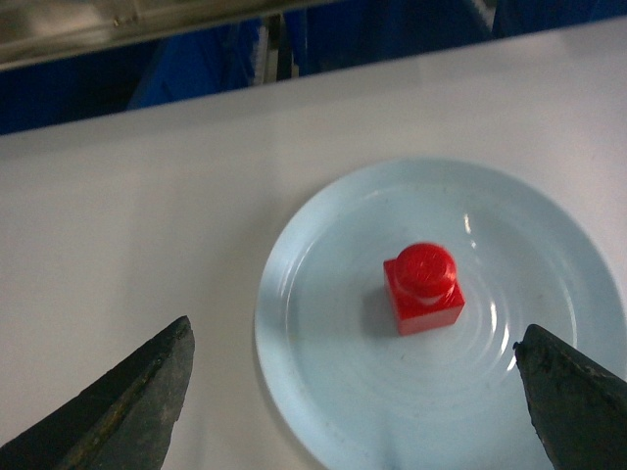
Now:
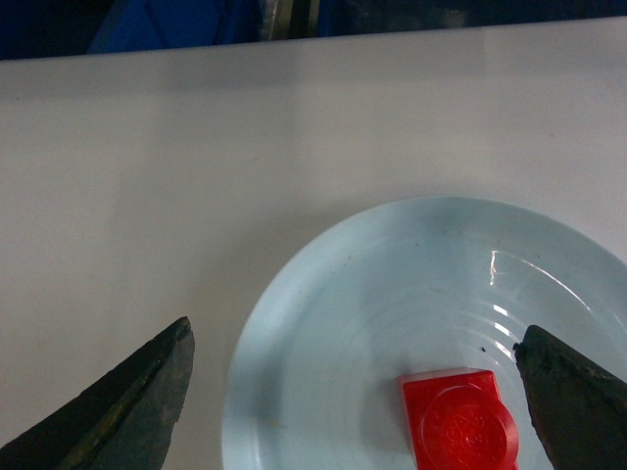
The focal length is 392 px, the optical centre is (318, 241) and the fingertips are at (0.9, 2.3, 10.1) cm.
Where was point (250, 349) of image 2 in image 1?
[271, 282]
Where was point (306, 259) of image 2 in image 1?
[306, 217]
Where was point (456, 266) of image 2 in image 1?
[416, 210]
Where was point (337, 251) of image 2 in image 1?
[328, 210]
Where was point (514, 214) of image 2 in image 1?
[452, 167]
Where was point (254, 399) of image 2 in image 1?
[278, 317]
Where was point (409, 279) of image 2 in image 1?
[384, 223]
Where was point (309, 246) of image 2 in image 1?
[305, 206]
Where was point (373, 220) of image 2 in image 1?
[352, 184]
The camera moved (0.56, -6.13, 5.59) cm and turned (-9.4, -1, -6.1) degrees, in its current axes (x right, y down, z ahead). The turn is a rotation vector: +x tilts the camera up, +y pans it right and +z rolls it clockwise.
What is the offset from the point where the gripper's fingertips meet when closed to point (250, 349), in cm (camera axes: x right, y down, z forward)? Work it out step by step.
Same point in image 1: (271, 282)
Lens distortion: small
Corrected for the turn = (271, 282) rotated by (9.4, 1, 6.1) degrees = (277, 213)
Shift in y = 213 - 349 = -136 px
Pixels from centre = 213 - 241 = -28 px
Depth = (focal length · move down - pixels from centre · move ahead) / shift = (392 · (-6.13) - (-28) · 5.59) / (-136) = (-2402.96 - (-156.52)) / (-136) = -2246.44 / (-136) = 16.5 cm
Right of the camera = (x - centre x) · depth / focal length = (250 - 318) · 16.5 / 392 = -2.9 cm
Down from the camera = (y - centre y) · depth / focal length = (349 - 241) · 16.5 / 392 = 4.5 cm
From the fingertips = (right, down, depth) - fingertips = (-2.9, 4.5, 16.5) - (0.9, 2.3, 10.1) = (-3.8, 2.2, 6.4) cm
Would closing now pinch that exact spot? no
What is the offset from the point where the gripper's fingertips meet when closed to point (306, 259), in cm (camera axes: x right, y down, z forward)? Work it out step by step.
Same point in image 1: (306, 217)
Lens distortion: small
Corrected for the turn = (306, 217) rotated by (9.4, 1, 6.1) degrees = (319, 151)
Shift in y = 151 - 259 = -108 px
Pixels from centre = 151 - 241 = -90 px
Depth = (focal length · move down - pixels from centre · move ahead) / shift = (392 · (-6.13) - (-90) · 5.59) / (-108) = (-2402.96 - (-503.1)) / (-108) = -1899.86 / (-108) = 17.6 cm
Right of the camera = (x - centre x) · depth / focal length = (306 - 318) · 17.6 / 392 = -0.5 cm
Down from the camera = (y - centre y) · depth / focal length = (259 - 241) · 17.6 / 392 = 0.8 cm
From the fingertips = (right, down, depth) - fingertips = (-0.5, 0.8, 17.6) - (0.9, 2.3, 10.1) = (-1.4, -1.5, 7.5) cm
Would closing now pinch that exact spot? no
